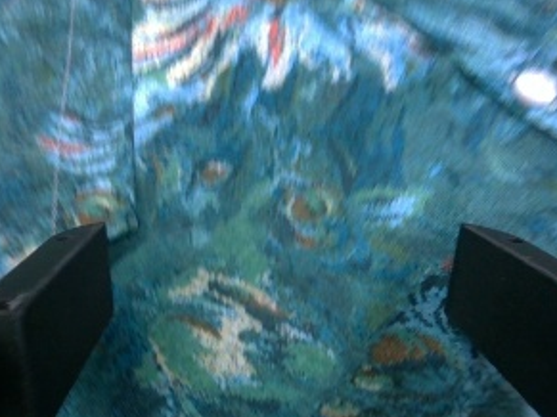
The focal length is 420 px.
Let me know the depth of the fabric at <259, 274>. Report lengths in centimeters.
13.0 centimeters.
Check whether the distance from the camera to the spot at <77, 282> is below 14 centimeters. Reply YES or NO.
YES.
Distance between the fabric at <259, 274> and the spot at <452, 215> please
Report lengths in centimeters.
6.8 centimeters.
